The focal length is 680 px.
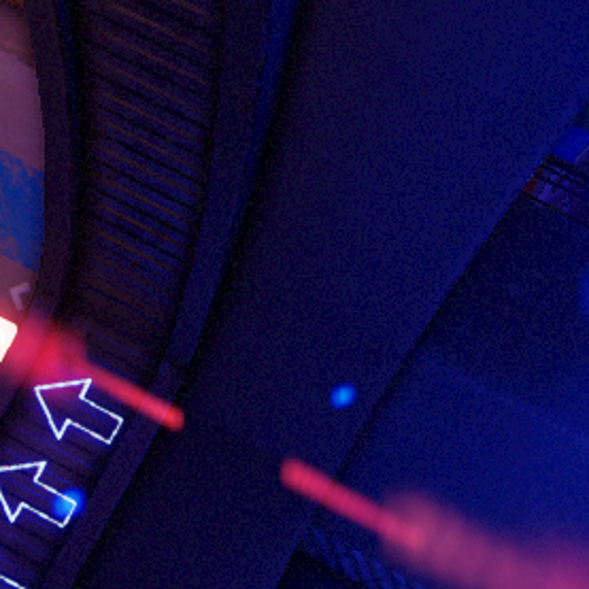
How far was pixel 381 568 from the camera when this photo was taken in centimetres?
1187

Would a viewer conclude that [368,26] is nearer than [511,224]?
Yes

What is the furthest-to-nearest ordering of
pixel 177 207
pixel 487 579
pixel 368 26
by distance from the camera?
pixel 487 579, pixel 177 207, pixel 368 26

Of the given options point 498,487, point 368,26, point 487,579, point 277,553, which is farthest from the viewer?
point 487,579

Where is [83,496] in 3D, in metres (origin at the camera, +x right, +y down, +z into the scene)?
(-3.08, 2.94, 9.33)

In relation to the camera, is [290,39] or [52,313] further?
[52,313]

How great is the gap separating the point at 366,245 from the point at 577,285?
12.5 feet

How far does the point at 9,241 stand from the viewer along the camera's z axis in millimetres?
10121

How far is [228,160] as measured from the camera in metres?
7.48

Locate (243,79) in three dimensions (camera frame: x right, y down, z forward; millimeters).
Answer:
(-493, -1827, 6601)

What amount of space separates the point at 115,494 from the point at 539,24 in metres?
7.21

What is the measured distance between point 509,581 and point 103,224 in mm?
8676

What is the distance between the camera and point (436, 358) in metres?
10.0

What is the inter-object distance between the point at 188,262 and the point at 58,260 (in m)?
1.92

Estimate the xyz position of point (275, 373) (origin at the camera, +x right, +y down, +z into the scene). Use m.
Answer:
(-0.29, 1.15, 9.60)

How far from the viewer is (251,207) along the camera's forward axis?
28.5 feet

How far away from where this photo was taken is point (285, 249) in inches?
348

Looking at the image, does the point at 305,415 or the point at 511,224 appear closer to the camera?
the point at 305,415

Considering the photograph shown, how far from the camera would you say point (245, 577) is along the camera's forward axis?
30.1ft

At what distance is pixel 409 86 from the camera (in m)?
6.94

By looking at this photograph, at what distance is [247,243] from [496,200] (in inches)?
120

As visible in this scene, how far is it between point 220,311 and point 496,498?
525cm

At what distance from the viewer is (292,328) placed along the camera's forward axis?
9368 millimetres
